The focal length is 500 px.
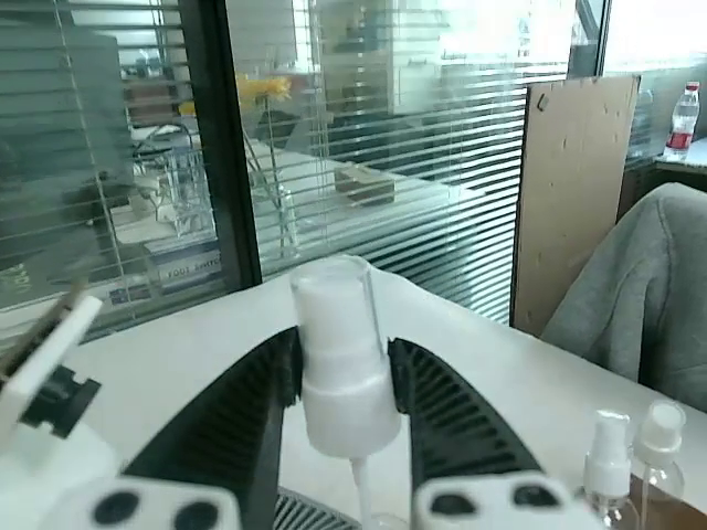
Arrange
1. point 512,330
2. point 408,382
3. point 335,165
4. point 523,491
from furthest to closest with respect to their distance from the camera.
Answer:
point 335,165 > point 512,330 > point 408,382 > point 523,491

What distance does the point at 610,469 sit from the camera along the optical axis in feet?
0.854

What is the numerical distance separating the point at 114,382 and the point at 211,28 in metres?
0.466

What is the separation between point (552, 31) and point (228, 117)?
778 millimetres

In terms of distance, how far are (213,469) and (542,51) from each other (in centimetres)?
121.3

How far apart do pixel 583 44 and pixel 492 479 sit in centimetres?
132.6

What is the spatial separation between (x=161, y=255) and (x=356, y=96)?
41.6cm

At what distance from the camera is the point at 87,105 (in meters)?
0.621

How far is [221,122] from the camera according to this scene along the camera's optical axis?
0.722 metres

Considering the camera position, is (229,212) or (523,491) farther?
(229,212)

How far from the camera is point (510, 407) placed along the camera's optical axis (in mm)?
487

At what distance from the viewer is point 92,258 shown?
0.681 m

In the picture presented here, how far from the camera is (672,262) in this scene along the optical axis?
472 millimetres

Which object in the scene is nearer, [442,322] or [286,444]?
[286,444]

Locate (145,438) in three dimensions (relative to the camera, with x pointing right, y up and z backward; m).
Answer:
(-0.202, -0.161, -0.465)

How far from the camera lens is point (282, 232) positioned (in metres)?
0.858

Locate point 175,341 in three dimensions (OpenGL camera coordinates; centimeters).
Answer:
(-23.0, -9.3, -61.1)

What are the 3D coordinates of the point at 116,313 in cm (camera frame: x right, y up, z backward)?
(-35.5, -6.9, -72.0)

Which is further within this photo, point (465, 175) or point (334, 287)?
point (465, 175)

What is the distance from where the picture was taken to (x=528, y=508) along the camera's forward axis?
7.4 cm

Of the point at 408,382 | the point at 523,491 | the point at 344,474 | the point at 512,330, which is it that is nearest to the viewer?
the point at 523,491

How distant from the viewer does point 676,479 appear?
0.932 feet

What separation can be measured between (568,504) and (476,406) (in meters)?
0.028
